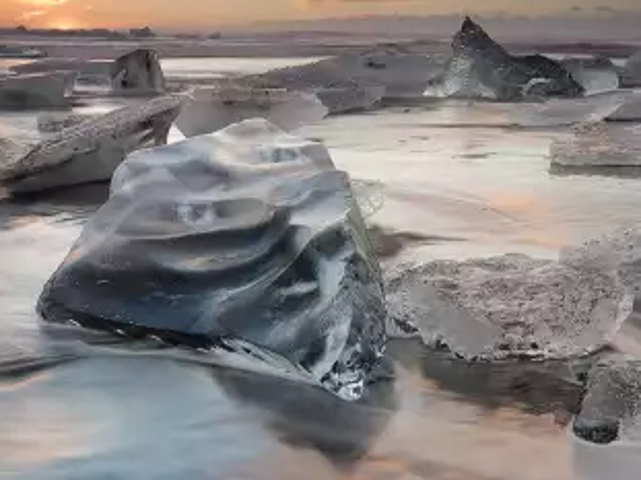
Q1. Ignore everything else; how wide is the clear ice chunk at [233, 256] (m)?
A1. 0.63

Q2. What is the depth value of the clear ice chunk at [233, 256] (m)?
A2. 2.85

